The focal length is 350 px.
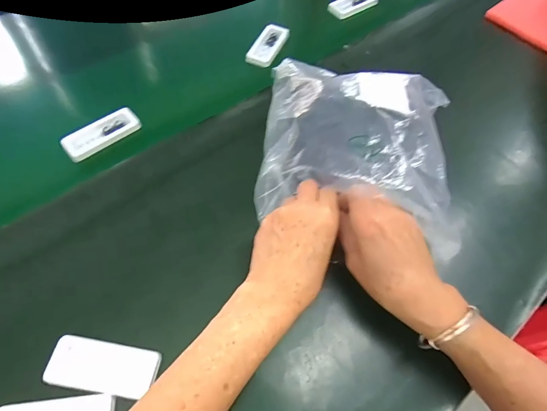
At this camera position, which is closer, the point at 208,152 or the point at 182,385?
the point at 182,385

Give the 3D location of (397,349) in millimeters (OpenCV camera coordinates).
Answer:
(114, 133, 321)

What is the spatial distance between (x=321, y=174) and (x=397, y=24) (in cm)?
42.9

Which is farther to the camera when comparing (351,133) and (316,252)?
(351,133)

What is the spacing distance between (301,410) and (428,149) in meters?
0.27

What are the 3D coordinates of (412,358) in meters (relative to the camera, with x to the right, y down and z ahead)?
(0.126, 0.139, 0.317)

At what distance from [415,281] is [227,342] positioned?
156mm

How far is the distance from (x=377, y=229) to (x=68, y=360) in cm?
27.9

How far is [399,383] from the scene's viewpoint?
1.026 feet

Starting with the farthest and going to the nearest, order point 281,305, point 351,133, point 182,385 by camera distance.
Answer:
point 351,133 → point 281,305 → point 182,385

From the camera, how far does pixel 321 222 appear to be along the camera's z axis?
0.29m

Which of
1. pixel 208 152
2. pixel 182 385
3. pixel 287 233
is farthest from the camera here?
pixel 208 152

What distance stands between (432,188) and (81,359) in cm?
35.2

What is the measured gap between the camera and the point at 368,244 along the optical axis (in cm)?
29.5

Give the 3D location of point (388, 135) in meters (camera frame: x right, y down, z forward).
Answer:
(0.108, -0.066, 0.329)

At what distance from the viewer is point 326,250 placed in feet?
0.96

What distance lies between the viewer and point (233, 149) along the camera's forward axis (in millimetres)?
440

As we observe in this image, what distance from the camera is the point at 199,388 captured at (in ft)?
0.74

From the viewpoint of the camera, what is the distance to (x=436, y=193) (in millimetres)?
345

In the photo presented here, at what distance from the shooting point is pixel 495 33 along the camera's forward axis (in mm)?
576

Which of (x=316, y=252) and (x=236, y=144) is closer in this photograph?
(x=316, y=252)

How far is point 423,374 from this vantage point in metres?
0.31

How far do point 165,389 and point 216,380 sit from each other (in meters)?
0.03
